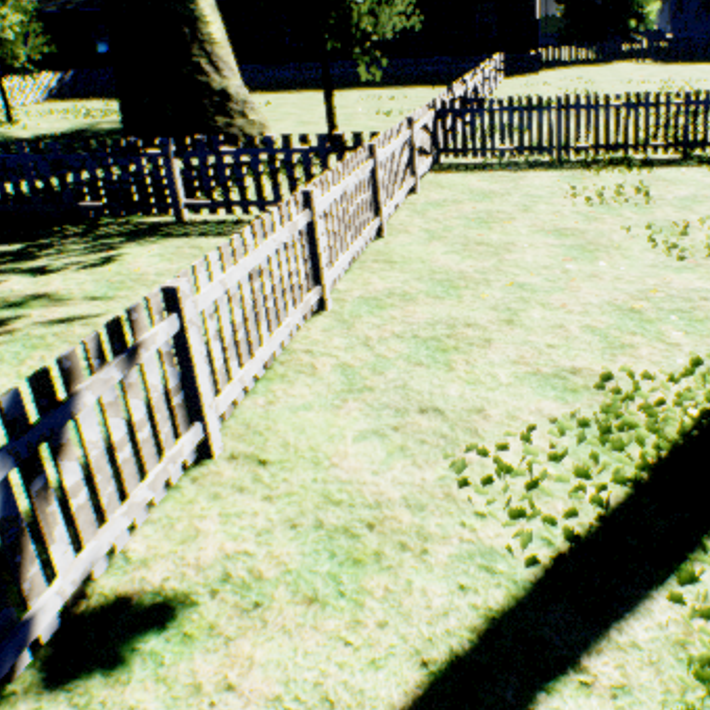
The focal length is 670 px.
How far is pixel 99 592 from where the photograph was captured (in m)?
4.10

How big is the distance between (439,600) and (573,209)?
24.3ft

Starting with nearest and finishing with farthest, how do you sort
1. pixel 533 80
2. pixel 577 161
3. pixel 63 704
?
pixel 63 704 < pixel 577 161 < pixel 533 80

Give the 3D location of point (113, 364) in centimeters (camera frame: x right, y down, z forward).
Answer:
(-127, 1, 401)

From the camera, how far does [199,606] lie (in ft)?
12.7

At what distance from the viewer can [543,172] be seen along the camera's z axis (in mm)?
11925

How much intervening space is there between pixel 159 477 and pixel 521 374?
2.76 meters

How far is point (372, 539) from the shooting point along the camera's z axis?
160 inches

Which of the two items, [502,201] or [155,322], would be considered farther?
[502,201]

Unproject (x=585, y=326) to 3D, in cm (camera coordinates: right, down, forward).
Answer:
(219, -27, 607)

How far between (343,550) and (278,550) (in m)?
0.37

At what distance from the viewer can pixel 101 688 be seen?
3.55 metres

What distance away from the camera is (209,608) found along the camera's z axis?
385 centimetres

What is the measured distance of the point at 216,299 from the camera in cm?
513

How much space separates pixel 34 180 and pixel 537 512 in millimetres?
10511

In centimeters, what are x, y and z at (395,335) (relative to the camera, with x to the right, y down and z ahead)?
(42, -22, 644)

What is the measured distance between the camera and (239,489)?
15.4 ft

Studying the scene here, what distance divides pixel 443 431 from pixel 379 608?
5.13 feet

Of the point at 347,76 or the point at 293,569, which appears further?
the point at 347,76

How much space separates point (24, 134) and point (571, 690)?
26.5 metres

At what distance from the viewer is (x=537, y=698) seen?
3.04 metres

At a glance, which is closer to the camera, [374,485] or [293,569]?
[293,569]

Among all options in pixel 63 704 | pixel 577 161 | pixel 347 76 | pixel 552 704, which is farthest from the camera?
pixel 347 76
